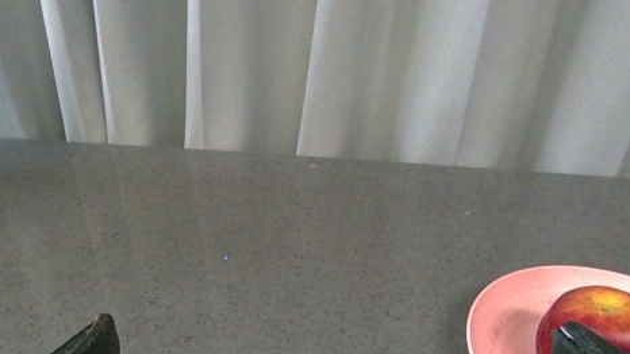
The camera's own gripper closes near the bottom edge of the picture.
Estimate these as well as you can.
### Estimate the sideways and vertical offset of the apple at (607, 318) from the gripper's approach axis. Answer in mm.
Aligning the claw with the apple at (607, 318) in the gripper frame takes 208 millimeters right and 161 millimeters down.

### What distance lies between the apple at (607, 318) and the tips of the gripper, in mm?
Measured from the fingertips, the apple at (607, 318) is 329 millimeters away.

